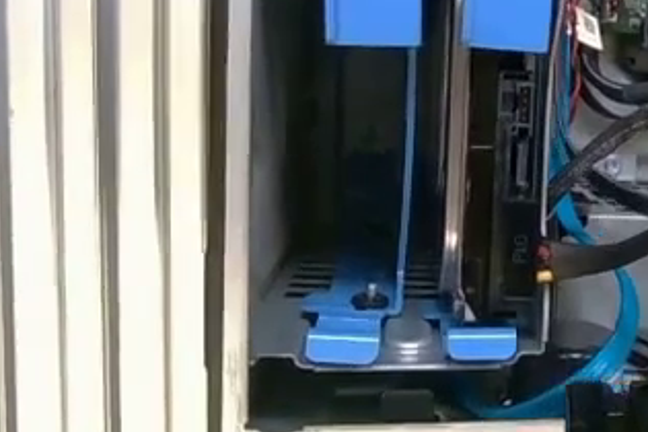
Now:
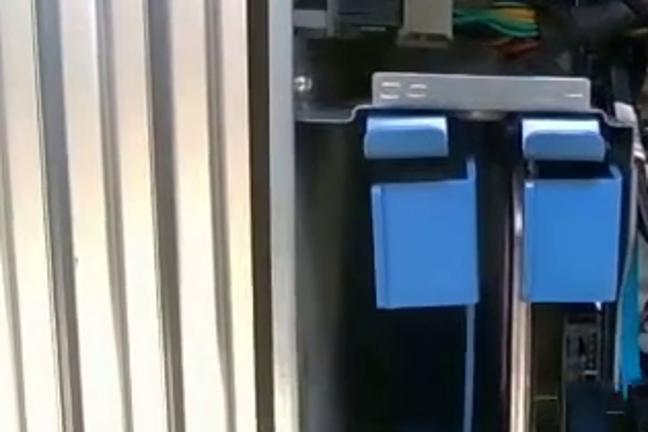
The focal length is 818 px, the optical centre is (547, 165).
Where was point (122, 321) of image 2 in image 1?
[61, 170]
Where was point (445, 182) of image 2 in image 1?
out of view
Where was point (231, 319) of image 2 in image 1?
[172, 172]
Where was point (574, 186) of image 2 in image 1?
out of view
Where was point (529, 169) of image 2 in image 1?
out of view
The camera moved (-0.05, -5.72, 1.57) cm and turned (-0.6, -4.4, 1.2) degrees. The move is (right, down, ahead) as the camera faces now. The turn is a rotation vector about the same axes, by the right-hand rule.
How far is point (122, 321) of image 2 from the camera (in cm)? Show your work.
In image 1: (61, 170)
Lens distortion: too large to triangulate
Depth ≈ 30.7 cm
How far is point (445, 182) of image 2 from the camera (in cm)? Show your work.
In image 1: out of view, so can't triangulate
Depth ≈ 16.7 cm
